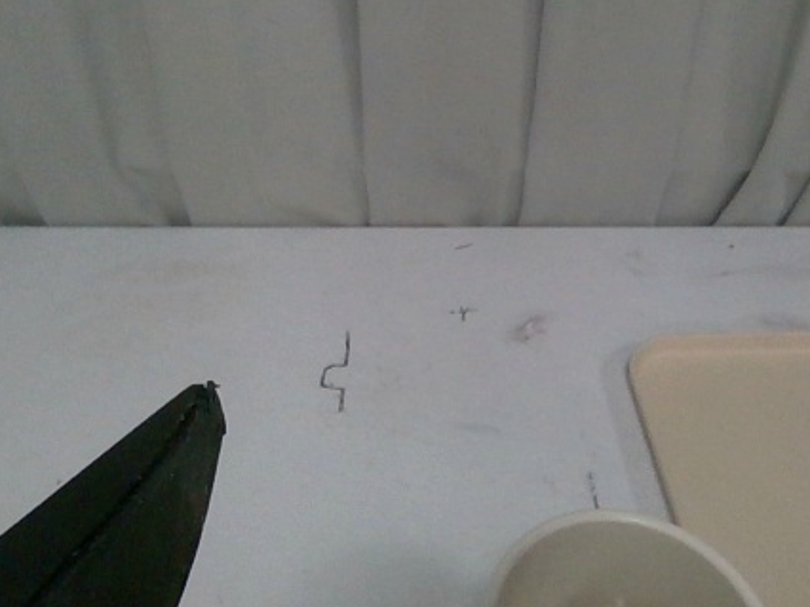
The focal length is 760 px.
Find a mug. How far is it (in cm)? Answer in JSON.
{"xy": [630, 598], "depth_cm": 30.0}
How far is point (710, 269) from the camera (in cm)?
56.6
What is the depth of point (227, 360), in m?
0.482
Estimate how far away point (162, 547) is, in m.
0.084
